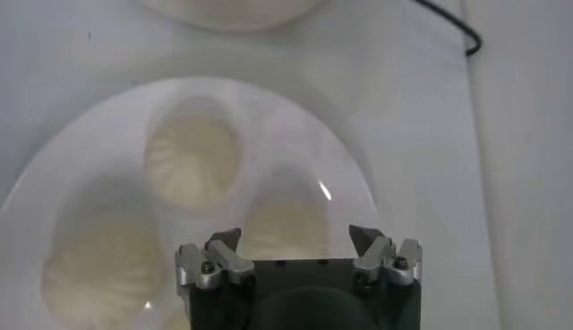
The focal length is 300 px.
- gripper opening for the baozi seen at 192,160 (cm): 8.4
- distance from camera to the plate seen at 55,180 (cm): 23.0
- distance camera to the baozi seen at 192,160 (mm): 271
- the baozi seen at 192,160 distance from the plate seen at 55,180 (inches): 4.2
